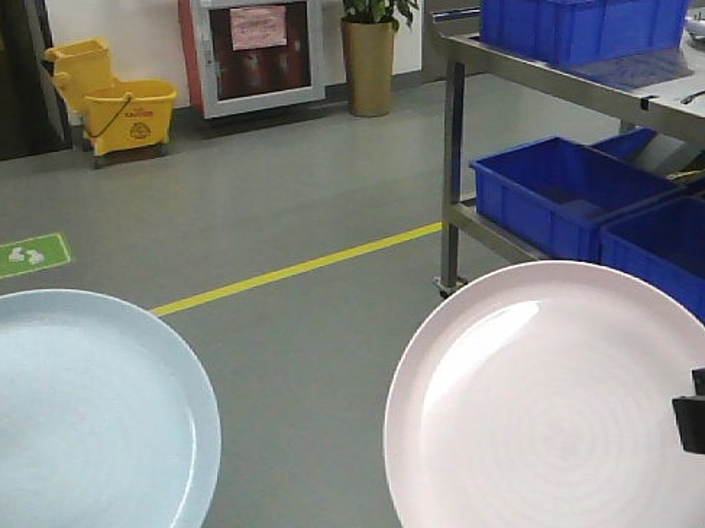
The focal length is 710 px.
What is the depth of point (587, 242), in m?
1.77
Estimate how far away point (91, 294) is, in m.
0.42
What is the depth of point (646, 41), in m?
1.83
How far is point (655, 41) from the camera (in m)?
1.84
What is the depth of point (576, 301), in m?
0.41
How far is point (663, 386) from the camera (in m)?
0.38
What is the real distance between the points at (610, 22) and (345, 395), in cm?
119.7
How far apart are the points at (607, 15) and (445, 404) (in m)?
1.53
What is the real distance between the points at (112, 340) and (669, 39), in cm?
179.7
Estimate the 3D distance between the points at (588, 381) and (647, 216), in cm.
144.8
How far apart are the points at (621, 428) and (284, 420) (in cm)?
162.3
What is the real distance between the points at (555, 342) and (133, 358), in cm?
24.8
